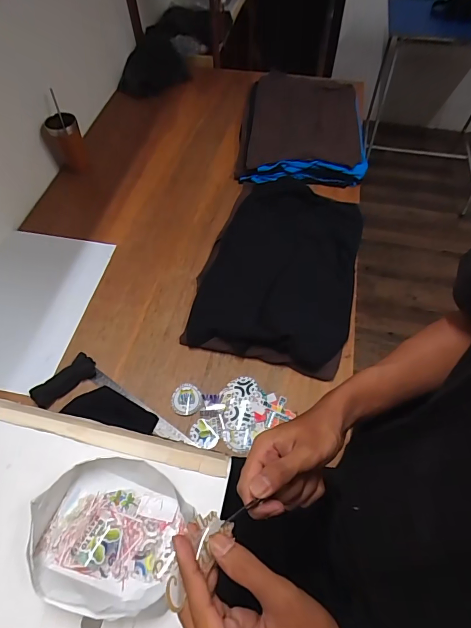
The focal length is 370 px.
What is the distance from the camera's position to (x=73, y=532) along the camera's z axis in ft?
1.564

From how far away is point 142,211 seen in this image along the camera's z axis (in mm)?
1015

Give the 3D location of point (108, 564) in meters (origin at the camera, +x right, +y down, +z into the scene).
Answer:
(-0.156, 0.307, 0.460)

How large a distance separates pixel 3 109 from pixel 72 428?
37.85 inches

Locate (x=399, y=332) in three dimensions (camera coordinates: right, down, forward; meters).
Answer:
(0.786, 0.089, 1.792)

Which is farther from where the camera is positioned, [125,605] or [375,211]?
[375,211]

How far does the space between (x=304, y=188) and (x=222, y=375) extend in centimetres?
59.3

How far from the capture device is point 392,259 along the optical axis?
198.1 centimetres

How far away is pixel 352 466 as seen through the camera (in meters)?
0.457

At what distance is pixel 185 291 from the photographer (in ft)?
2.954

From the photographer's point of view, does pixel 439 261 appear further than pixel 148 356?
Yes

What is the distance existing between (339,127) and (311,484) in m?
1.522

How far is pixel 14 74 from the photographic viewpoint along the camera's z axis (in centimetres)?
99.7

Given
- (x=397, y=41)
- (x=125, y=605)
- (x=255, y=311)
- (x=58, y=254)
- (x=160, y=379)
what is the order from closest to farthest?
(x=125, y=605) < (x=160, y=379) < (x=255, y=311) < (x=58, y=254) < (x=397, y=41)

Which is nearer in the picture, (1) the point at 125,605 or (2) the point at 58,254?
(1) the point at 125,605

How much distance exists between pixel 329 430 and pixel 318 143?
4.752ft

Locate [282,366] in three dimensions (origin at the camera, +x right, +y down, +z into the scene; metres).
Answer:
(0.100, 0.110, 0.792)

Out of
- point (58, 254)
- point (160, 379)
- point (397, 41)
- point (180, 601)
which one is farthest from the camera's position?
point (397, 41)

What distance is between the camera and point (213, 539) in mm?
285

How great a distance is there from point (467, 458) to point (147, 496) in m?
0.393

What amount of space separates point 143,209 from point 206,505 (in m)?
0.778

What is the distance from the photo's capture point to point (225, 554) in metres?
0.276

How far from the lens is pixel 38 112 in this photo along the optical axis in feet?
3.470
